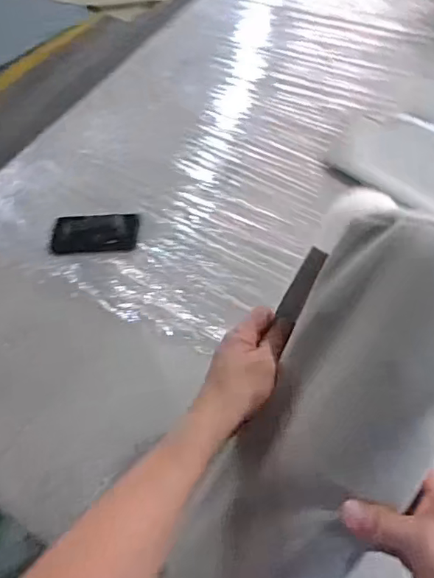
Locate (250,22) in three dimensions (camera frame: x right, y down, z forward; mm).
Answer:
(87, -696, 1336)

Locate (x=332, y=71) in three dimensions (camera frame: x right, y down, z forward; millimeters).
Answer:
(271, -511, 1193)

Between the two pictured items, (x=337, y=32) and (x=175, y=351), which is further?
(x=337, y=32)

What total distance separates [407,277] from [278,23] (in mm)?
1126

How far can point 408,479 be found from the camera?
40.8cm

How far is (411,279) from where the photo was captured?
41.6 cm

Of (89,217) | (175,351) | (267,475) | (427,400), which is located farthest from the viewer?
(89,217)

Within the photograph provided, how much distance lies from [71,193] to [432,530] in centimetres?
88.2

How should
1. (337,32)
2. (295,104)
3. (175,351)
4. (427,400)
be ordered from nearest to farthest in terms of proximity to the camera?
1. (427,400)
2. (175,351)
3. (295,104)
4. (337,32)

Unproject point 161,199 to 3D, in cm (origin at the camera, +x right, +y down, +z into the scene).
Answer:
(-10.6, -17.5, 100.7)

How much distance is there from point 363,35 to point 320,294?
1090 millimetres

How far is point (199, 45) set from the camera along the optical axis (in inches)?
51.36

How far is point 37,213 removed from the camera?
40.18 inches

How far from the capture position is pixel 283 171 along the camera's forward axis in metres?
1.03

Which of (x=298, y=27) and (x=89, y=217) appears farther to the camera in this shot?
(x=298, y=27)

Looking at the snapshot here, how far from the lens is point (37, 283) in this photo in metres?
0.92

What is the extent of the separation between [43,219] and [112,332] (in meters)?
0.31

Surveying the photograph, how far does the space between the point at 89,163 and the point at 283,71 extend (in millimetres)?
504

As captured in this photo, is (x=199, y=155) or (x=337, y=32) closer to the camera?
(x=199, y=155)

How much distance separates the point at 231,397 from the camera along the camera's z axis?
0.48 metres

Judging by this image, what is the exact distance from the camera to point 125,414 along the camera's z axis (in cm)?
81.6

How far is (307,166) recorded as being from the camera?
1030mm

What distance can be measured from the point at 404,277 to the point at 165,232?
60.6 centimetres
